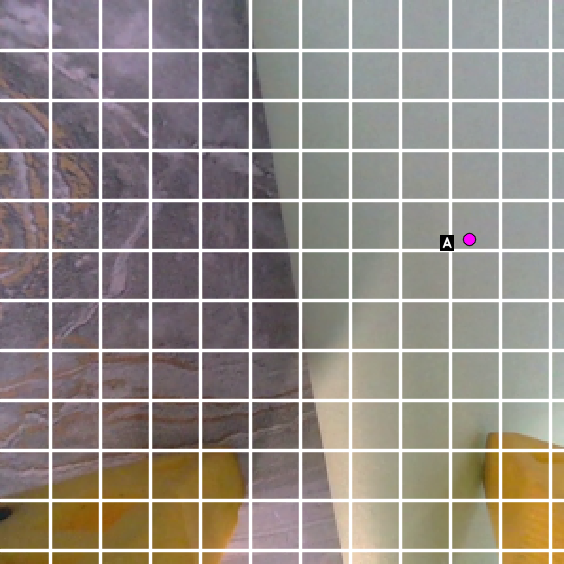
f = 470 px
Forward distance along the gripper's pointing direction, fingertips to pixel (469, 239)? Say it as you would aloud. Two centimetres
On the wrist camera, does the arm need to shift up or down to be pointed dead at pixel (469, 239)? Up
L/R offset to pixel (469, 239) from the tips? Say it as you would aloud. Two centimetres to the right
